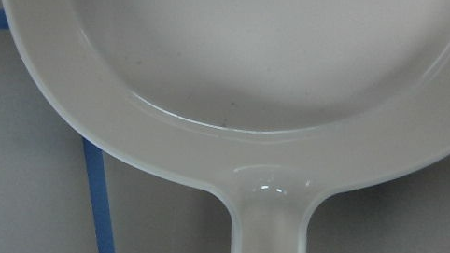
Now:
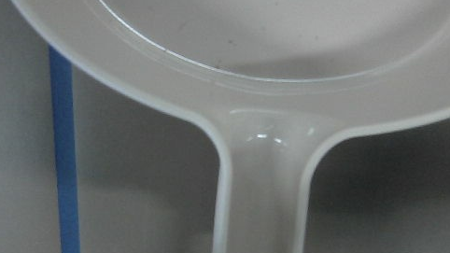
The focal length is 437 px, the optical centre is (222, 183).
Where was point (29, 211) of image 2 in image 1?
out of view
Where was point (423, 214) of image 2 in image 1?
[416, 230]
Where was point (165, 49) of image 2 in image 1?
[177, 113]
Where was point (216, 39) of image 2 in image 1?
[219, 100]
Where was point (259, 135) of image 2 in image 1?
[262, 187]
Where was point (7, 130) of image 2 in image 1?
[49, 189]
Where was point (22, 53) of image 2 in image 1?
[58, 125]
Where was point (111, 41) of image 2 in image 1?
[132, 114]
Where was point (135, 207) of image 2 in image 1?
[163, 244]
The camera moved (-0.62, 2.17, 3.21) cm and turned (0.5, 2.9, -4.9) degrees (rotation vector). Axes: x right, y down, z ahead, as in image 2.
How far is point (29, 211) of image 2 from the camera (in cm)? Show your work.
Match in image 1: out of view, so can't triangulate
Depth ≈ 22.0 cm
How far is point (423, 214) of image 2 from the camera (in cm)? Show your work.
Match in image 1: (416, 230)
Lens distortion: small
With the camera's turn undone = (416, 230) rotated by (-0.5, -2.9, 4.9) degrees = (386, 248)
Parallax in x = 386 - 423 = -37 px
Pixels from centre = 386 - 222 = 164 px
Depth = (focal length · move right - pixels from centre · move ahead) / parallax = (437 · (-0.62) - 164 · 3.21) / (-37) = (-270.94 - 526.44) / (-37) = -797.38 / (-37) = 21.6 cm
